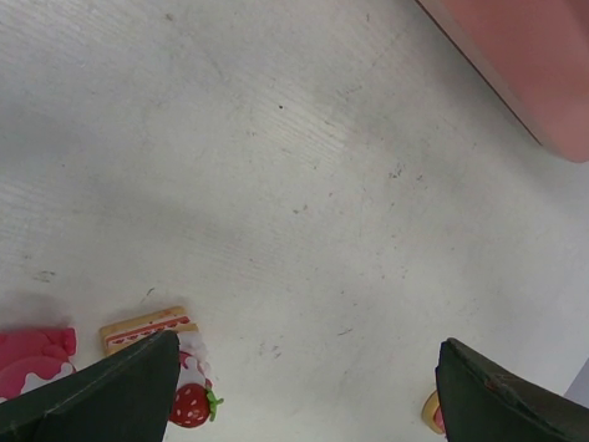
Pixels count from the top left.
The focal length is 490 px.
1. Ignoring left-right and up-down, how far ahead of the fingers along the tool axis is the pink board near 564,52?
26.1 centimetres
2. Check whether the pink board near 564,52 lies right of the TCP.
yes
